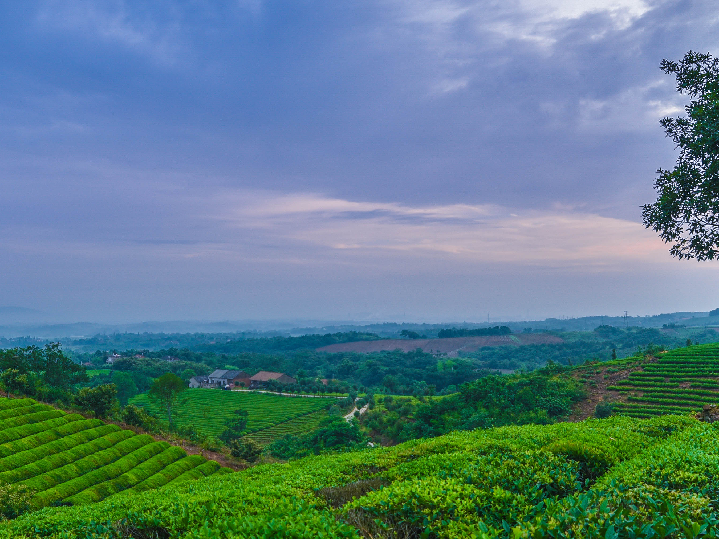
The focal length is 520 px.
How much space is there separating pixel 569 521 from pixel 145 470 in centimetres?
3839

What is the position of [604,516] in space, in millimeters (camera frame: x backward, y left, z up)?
(-4666, -2298, -2395)

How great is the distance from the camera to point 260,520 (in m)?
5.45

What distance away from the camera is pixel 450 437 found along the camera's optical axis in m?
11.6

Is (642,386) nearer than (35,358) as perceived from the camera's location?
Yes

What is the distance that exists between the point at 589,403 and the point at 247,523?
4977cm

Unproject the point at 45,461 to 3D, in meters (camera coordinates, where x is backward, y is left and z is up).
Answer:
(-34.12, 21.66, -13.71)

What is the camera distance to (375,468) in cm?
947

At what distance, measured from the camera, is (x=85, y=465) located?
34.8 m

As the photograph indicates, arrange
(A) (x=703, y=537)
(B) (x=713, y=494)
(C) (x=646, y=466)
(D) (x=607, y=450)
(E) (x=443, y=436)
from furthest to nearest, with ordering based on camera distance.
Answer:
(E) (x=443, y=436) > (D) (x=607, y=450) > (C) (x=646, y=466) > (B) (x=713, y=494) > (A) (x=703, y=537)

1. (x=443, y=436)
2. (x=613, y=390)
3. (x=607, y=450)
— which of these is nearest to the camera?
(x=607, y=450)

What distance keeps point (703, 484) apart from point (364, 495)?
4.11 meters

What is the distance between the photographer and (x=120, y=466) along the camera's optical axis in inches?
1415

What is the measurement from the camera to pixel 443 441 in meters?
11.4

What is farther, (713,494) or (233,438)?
(233,438)

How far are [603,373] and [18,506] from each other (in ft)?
188

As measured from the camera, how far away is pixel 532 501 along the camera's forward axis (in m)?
6.16

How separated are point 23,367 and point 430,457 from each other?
67.5m

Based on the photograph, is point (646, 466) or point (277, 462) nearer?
point (646, 466)

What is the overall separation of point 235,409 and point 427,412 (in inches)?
1270

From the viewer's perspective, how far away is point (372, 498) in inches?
243

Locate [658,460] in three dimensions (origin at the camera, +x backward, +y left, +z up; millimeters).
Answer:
(-7198, -4261, -2837)

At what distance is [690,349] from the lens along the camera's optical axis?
69.1 m
